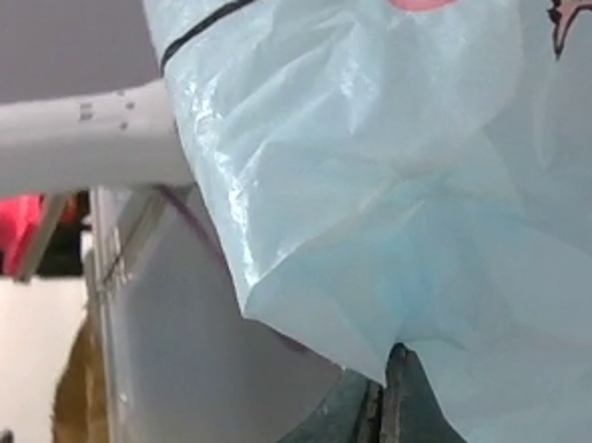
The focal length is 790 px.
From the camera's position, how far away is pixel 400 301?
5.77 inches

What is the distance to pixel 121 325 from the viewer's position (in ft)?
3.591

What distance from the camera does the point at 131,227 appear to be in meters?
1.155

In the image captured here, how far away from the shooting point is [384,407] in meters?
0.110

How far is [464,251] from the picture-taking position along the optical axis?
150 millimetres

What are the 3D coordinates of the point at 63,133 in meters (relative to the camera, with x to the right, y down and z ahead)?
(-0.152, -0.058, 0.554)

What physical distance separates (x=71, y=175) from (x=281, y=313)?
0.459m

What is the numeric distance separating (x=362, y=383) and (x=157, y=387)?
2.772 feet

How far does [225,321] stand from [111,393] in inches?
12.94

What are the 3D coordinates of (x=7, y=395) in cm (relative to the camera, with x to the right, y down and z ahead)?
(-84.1, 51.8, 243.8)

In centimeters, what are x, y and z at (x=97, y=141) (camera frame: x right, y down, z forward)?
(-13.0, -5.3, 55.6)

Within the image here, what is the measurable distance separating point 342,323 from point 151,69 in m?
0.801

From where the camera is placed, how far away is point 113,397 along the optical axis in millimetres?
1053

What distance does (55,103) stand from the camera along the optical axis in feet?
1.872

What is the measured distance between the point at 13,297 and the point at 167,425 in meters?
1.830

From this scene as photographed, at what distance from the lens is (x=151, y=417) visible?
0.925 meters

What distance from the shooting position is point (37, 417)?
236.0cm

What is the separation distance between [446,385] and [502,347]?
0.014 meters
